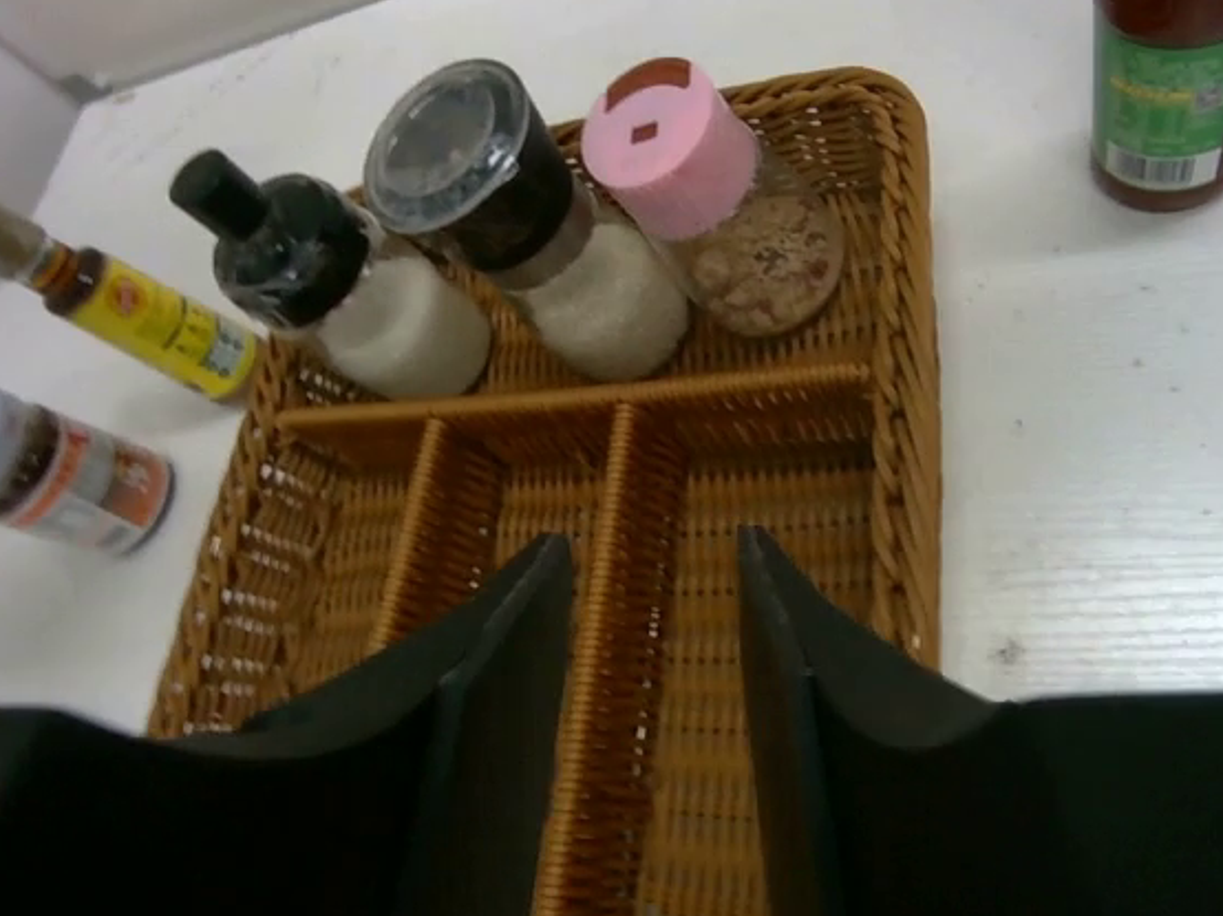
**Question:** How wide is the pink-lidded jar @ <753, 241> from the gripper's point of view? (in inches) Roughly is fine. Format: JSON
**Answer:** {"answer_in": 2}

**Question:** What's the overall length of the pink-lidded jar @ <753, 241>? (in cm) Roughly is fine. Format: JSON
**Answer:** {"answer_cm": 11}

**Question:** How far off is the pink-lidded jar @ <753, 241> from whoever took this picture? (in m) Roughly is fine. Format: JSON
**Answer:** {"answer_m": 0.30}

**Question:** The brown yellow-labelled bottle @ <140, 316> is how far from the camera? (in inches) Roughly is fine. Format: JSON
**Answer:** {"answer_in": 16}

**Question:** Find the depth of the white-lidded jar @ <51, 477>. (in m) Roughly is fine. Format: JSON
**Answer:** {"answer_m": 0.42}

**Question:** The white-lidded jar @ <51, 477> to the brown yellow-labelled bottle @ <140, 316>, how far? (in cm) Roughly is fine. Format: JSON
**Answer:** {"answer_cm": 9}

